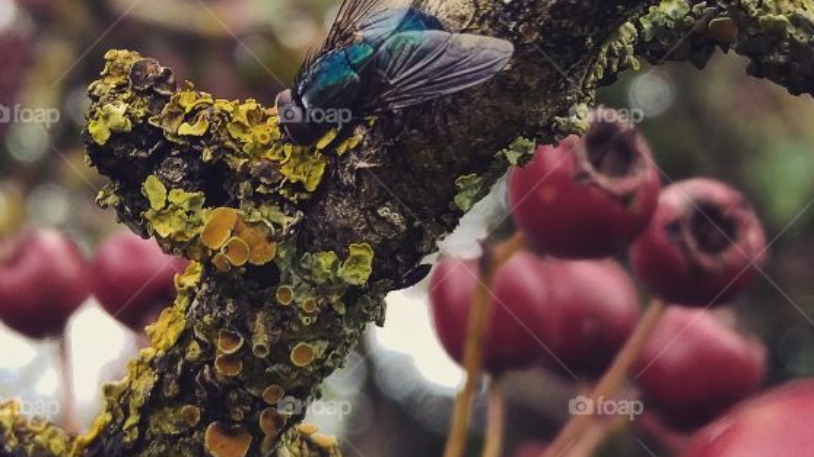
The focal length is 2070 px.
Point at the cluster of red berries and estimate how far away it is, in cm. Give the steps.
Pixel: (601, 292)
Edge pixels: (444, 257), (762, 348)
Span in pixels = √((762 − 444)² + (348 − 257)²) = 331 px
Physical span ≈ 2.2 cm
Distance = focal length × physical span ÷ span in pixels = 2070 × 2.2 ÷ 331 = 13.8 cm
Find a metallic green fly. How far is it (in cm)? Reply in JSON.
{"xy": [384, 48], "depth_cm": 9.3}
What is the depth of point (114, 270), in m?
0.14
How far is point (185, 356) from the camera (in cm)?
9.9
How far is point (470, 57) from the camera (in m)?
0.09
